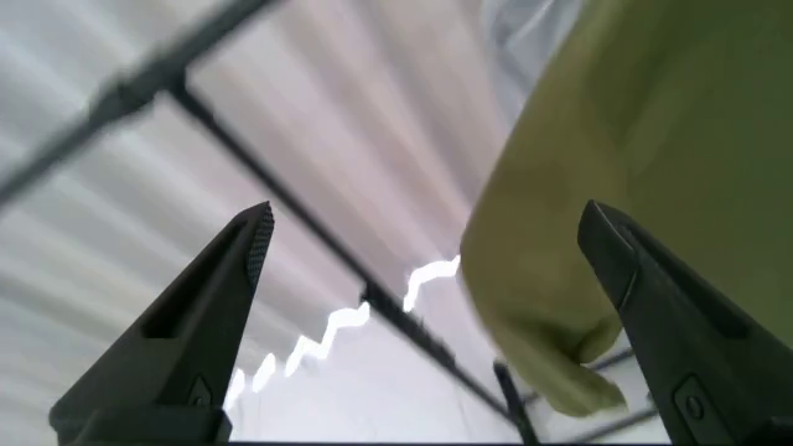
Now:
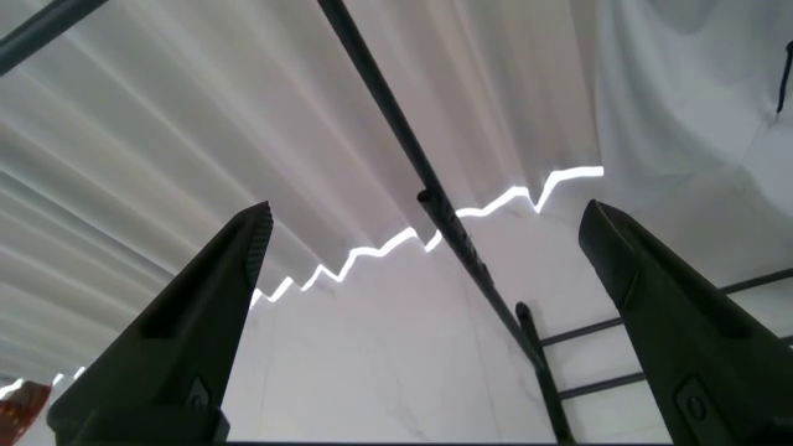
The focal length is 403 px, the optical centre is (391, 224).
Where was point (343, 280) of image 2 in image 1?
[325, 353]
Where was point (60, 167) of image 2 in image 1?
[26, 281]
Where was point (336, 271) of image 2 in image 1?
[318, 340]
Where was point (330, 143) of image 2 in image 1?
[294, 225]
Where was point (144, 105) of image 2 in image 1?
[107, 214]
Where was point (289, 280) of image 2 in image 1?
[271, 357]
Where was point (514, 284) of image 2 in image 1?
[490, 341]
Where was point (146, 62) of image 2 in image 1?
[107, 175]
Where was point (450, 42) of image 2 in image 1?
[394, 123]
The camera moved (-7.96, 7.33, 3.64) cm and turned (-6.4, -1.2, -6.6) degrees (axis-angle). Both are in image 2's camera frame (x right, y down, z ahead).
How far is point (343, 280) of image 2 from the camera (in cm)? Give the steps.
Match in image 1: (325, 353)
Lens distortion: small
Corrected for the turn = (325, 353) rotated by (6.4, 1.2, 6.6) degrees = (324, 297)
Disparity in x = 324 - 343 = -19 px
Pixels from centre = 324 - 391 = -67 px
Depth = (focal length * move right - pixels from centre * move ahead) / disparity = (403 * (-7.96) - (-67) * 3.64) / (-19) = (-3207.88 - (-243.88)) / (-19) = -2964 / (-19) = 156.0 cm
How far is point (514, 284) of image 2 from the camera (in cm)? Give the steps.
Match in image 1: (490, 341)
Lens distortion: small
Corrected for the turn = (490, 341) rotated by (6.4, 1.2, 6.6) degrees = (485, 305)
Disparity in x = 485 - 514 = -29 px
Pixels from centre = 485 - 391 = 94 px
Depth = (focal length * move right - pixels from centre * move ahead) / disparity = (403 * (-7.96) - 94 * 3.64) / (-29) = (-3207.88 - 342.16) / (-29) = -3550.04 / (-29) = 122.4 cm
